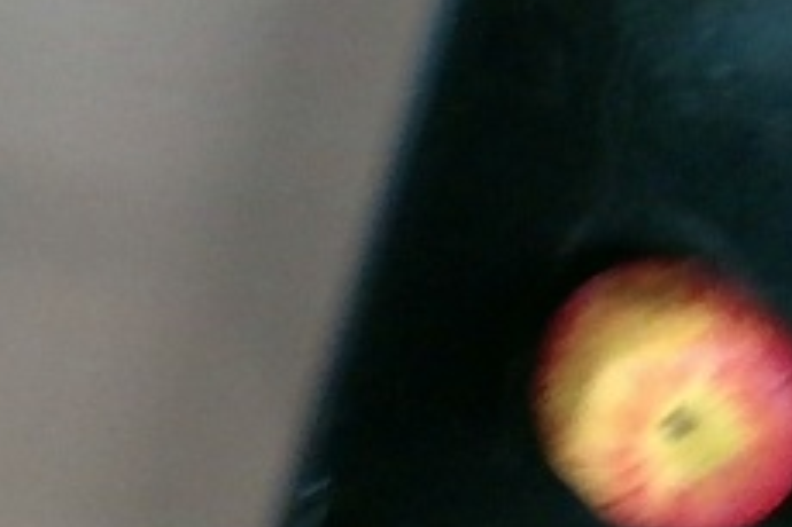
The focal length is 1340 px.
- the streaked red apple located at (x=673, y=387) breadth: 7.6cm
- the streaked red apple located at (x=673, y=387) distance from viewpoint: 34.3cm
